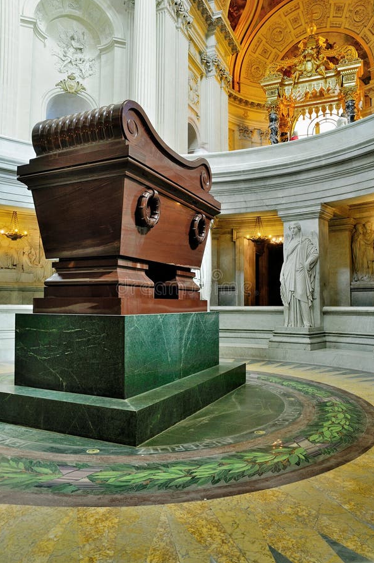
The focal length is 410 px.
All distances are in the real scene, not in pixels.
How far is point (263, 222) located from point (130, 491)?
1062cm

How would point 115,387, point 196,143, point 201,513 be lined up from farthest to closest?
1. point 196,143
2. point 115,387
3. point 201,513

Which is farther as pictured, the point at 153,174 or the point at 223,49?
the point at 223,49

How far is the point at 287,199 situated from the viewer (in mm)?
8806

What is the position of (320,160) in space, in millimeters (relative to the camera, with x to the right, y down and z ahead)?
(2702, -2453, 8252)

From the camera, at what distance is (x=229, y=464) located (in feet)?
7.06

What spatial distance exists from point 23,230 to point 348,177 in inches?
312

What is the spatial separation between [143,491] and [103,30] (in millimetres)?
14481

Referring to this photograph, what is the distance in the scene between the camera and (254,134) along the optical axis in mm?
21568

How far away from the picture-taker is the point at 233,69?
68.6ft

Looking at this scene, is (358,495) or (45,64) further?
(45,64)

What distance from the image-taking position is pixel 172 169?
3.35 metres

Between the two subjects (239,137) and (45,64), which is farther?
(239,137)

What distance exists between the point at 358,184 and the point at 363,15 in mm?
16070

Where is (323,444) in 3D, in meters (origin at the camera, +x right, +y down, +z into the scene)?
(0.84, 1.01, 2.52)

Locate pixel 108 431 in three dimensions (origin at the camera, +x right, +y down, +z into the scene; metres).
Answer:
(-0.46, 0.89, 2.43)

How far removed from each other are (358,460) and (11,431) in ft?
6.95

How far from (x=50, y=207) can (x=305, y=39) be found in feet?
54.3

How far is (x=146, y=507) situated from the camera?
5.59ft

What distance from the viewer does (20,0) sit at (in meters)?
10.9

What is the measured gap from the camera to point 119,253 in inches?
111

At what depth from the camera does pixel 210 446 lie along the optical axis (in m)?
2.42

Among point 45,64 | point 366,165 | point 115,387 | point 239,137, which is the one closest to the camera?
point 115,387
